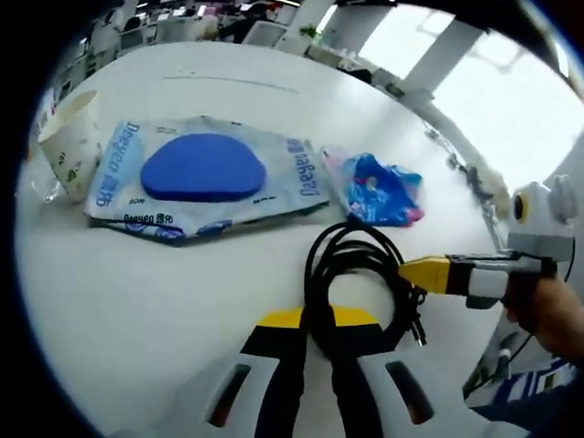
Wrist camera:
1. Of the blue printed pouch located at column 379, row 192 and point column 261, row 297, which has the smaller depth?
Point column 261, row 297, by the look of it.
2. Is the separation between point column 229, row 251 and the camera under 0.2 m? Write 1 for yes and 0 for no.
1
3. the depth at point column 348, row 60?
I'd estimate 1.970 m.
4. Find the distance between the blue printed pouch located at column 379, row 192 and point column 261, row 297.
About 0.174 m, straight-line.
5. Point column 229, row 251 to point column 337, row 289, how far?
They're about 0.085 m apart.
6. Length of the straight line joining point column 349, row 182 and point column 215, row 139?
0.142 m
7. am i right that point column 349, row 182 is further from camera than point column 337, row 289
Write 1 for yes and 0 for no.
1
